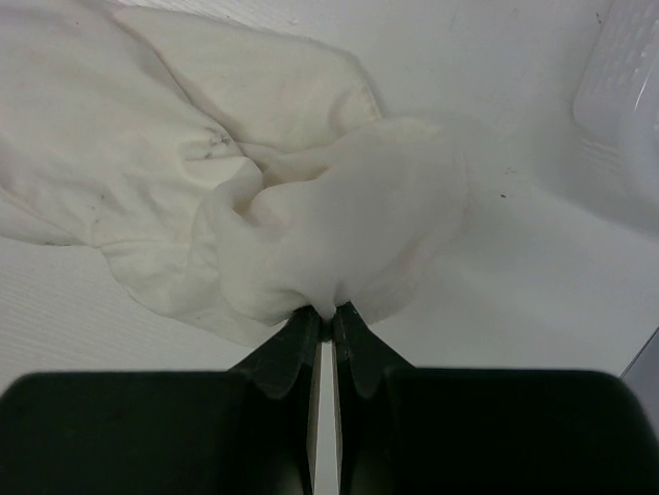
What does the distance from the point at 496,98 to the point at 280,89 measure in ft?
0.446

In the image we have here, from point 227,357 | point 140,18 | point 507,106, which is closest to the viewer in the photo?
point 140,18

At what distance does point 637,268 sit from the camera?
30.5cm

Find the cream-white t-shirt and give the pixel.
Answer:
(340, 227)

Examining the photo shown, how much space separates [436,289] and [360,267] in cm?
16.5

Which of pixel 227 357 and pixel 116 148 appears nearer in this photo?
pixel 116 148

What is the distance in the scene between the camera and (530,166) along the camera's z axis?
27.5 centimetres

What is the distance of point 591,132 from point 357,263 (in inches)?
8.41

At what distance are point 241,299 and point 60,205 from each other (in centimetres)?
14.7

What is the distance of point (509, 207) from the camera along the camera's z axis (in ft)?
0.927

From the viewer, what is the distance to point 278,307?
14.4 cm

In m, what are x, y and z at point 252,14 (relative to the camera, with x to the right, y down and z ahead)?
(-0.045, -0.135, 0.235)

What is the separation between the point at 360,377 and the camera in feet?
0.245

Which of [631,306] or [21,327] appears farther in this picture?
[631,306]

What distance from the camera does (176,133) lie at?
9.18 inches

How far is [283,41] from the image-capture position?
0.775 ft

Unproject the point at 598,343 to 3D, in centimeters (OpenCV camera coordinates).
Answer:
(21.2, 7.6, 32.2)

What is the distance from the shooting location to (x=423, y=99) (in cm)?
25.7
